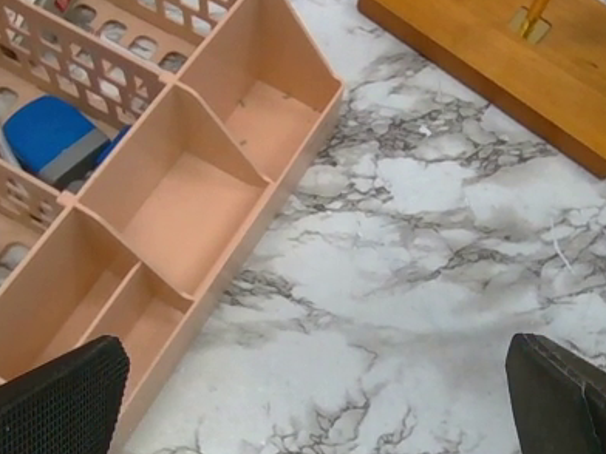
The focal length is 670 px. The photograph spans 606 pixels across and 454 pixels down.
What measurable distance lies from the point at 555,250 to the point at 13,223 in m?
0.327

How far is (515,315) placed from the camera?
1.296 feet

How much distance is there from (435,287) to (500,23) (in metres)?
0.199

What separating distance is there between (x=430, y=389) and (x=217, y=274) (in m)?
0.137

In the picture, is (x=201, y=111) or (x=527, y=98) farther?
(x=527, y=98)

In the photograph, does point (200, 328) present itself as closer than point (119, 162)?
No

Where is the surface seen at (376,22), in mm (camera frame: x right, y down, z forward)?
(53, -145, 480)

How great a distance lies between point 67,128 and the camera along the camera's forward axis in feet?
1.299

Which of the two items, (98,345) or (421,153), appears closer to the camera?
(98,345)

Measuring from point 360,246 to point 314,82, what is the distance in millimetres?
106

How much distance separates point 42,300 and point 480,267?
248 millimetres

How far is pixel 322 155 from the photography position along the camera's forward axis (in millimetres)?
433

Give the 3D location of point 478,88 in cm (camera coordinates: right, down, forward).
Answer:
(12.1, -9.5, 45.8)

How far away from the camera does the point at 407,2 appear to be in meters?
0.466

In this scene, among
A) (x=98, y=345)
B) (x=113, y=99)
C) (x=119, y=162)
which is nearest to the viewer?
(x=98, y=345)

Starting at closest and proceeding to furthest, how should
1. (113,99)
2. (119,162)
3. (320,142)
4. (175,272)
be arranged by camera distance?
(119,162) → (175,272) → (113,99) → (320,142)

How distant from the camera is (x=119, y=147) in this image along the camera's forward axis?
32.2 cm

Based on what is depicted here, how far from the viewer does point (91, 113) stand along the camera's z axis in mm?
422

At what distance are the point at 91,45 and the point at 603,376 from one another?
31.3 cm

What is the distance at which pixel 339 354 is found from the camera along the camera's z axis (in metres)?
0.377

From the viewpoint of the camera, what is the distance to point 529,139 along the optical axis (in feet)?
1.479

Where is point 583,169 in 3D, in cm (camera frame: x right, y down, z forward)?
(19.1, -3.9, 44.4)

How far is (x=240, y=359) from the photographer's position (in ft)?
1.222
